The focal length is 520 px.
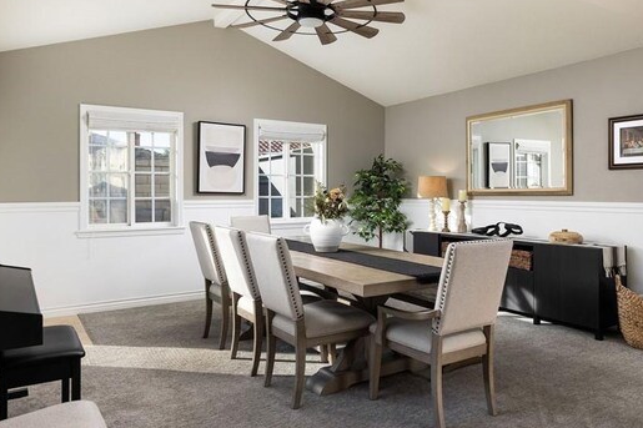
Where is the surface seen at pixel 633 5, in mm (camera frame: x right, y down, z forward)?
(1522, -1016, 2446)

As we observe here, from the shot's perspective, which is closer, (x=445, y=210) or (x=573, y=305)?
(x=573, y=305)

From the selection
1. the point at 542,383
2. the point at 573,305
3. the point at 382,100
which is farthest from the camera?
the point at 382,100

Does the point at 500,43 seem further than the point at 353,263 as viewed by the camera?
Yes

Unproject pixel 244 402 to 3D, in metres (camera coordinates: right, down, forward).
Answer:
(-0.43, 1.06, 3.00)

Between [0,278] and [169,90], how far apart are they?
330 cm

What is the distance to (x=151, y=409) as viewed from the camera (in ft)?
9.63

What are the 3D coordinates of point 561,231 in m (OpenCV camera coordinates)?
(2.12, 0.15, 4.54)

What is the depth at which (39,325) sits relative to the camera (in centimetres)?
206

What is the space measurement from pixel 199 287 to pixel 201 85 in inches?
87.7

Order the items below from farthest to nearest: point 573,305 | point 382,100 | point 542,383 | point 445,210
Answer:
point 382,100 > point 445,210 > point 573,305 > point 542,383

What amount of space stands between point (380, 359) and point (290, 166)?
392 cm

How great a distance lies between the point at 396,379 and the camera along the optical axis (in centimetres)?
325

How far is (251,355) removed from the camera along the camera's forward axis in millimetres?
3834

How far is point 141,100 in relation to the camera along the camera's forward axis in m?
5.44

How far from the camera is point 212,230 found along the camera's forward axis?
3837mm

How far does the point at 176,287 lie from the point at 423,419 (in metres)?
3.69

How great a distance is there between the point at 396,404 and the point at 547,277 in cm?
226

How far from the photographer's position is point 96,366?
365 cm

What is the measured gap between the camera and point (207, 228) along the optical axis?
393cm

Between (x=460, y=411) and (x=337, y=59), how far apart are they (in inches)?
171

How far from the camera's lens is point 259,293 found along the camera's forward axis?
3407 mm

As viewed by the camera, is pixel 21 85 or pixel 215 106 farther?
pixel 215 106
